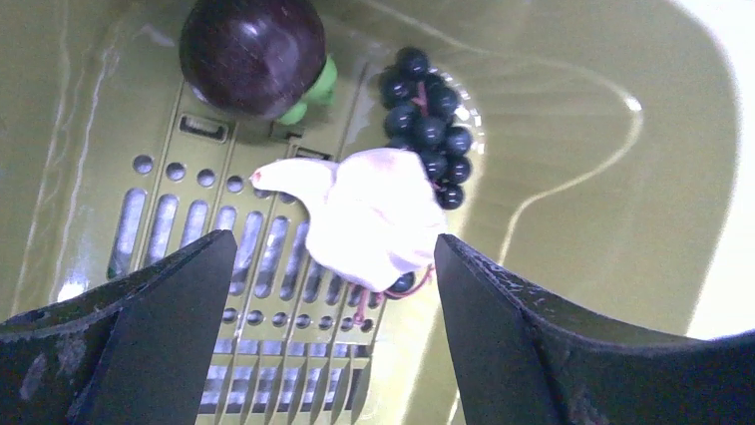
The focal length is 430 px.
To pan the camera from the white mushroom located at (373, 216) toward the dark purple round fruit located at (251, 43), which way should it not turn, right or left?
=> right
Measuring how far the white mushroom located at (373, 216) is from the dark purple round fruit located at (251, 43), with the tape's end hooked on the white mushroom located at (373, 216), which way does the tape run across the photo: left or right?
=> left
